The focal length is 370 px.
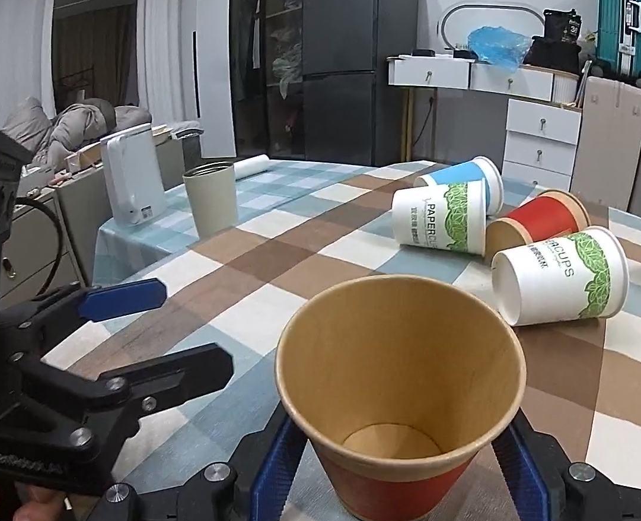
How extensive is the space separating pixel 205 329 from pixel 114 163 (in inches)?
26.58

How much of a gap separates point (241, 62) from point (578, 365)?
3427mm

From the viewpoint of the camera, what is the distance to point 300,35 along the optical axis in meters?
2.392

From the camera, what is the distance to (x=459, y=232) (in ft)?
1.008

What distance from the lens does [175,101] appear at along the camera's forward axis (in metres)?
3.515

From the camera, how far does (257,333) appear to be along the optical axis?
0.258 meters

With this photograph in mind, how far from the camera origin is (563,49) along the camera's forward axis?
49.17 inches

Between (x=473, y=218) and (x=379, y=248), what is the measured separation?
0.327 ft

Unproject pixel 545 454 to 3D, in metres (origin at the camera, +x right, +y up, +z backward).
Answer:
(0.053, -0.046, -0.066)

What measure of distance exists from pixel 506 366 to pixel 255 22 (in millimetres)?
3322

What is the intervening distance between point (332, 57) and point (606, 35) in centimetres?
158.6

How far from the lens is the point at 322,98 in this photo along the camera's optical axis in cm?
226.7

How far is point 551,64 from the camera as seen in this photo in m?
1.327

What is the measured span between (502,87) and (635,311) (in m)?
1.660

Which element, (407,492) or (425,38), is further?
(425,38)

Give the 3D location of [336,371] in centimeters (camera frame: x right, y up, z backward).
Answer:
(0.5, -3.8, -12.1)

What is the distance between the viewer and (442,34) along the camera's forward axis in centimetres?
195.2

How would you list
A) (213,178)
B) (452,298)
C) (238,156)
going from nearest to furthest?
(452,298)
(213,178)
(238,156)

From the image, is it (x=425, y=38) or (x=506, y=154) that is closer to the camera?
(x=506, y=154)

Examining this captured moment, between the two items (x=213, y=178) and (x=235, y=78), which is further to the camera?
(x=235, y=78)

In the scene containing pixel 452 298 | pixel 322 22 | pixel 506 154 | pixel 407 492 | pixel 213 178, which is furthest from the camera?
pixel 322 22

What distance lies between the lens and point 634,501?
0.045m

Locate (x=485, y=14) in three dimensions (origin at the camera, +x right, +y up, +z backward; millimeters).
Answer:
(889, 1578, -1710)
